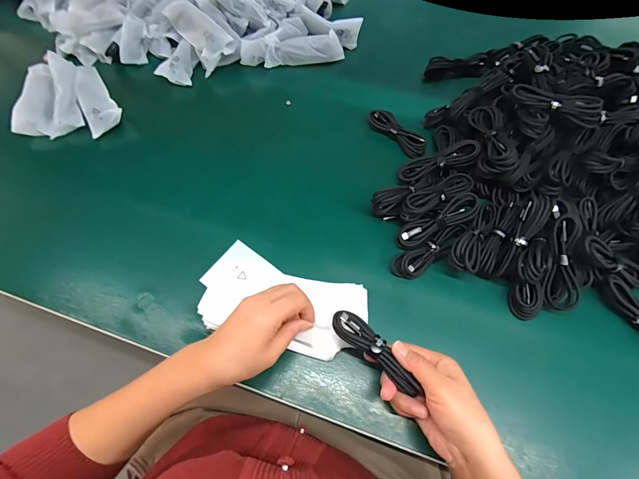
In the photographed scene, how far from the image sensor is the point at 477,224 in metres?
0.422

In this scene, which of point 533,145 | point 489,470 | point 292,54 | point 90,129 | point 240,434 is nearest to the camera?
point 489,470

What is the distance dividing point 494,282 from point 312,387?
0.879 feet

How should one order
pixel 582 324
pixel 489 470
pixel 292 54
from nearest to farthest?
pixel 489 470 → pixel 582 324 → pixel 292 54

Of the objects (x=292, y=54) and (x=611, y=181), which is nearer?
(x=611, y=181)

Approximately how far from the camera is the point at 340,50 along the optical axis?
597mm

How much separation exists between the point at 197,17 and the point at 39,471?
0.662 meters

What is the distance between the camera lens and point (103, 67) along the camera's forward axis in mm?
619

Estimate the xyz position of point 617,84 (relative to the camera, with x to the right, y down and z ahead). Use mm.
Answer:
(411, -214, 448)

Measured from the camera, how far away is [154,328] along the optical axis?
40.0 cm

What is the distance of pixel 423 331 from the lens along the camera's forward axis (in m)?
0.419

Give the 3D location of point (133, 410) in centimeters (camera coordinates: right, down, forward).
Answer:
(-16.1, 14.8, 28.1)

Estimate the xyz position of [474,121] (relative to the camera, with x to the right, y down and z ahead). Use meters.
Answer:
(0.224, -0.170, 0.471)

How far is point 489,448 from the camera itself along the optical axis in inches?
10.66

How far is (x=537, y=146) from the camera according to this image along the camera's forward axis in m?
0.441

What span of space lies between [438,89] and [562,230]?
13.14 inches

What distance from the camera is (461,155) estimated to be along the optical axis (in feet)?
1.479

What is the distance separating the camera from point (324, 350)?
366 mm

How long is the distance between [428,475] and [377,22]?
30.64 inches

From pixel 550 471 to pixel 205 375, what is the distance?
0.359 metres

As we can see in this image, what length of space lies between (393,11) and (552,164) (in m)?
0.474

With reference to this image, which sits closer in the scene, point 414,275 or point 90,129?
point 414,275

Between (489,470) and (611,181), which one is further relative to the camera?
(611,181)
